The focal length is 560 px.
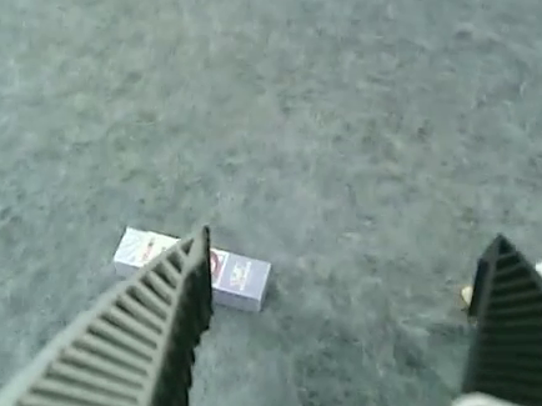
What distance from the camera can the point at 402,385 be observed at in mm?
202

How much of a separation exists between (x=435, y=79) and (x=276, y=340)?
0.15m

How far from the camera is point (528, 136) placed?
26.3 cm

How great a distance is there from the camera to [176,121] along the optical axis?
254 mm

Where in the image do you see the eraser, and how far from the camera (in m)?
(240, 279), 0.213 m

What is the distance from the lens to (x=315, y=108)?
261 millimetres

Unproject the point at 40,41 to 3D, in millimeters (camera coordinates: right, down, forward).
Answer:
(-113, -79, 275)

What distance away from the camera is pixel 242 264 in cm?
21.6

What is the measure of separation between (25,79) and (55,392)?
21.5 cm

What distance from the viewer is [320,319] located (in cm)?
21.2

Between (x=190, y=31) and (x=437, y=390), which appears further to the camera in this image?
(x=190, y=31)

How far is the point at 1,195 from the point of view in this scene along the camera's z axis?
233mm

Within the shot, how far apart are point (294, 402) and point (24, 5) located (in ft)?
0.77

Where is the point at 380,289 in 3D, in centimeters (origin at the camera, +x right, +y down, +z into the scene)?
(4.2, 3.3, 21.9)

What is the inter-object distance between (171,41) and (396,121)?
0.386ft

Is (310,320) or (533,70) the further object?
(533,70)

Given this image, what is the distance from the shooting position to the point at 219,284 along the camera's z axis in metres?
0.21
